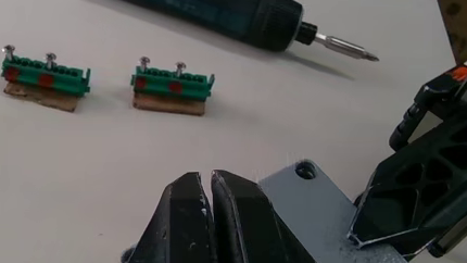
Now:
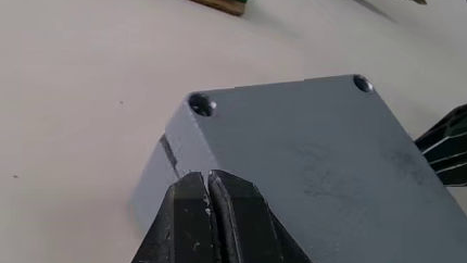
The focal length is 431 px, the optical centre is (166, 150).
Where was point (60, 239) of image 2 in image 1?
out of view
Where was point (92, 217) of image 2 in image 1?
out of view
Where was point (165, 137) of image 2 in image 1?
out of view
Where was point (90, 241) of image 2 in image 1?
out of view
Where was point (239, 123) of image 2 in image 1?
out of view
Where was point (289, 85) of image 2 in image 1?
hidden
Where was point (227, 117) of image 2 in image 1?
out of view
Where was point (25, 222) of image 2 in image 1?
out of view
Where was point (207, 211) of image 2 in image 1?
on the gripper
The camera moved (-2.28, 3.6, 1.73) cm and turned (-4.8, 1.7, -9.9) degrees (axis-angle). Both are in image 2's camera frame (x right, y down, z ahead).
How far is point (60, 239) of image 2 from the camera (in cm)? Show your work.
In image 1: out of view, so can't triangulate
Depth by eye: about 14.1 cm
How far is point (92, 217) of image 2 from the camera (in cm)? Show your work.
In image 1: out of view, so can't triangulate
Depth by eye: about 14.9 cm
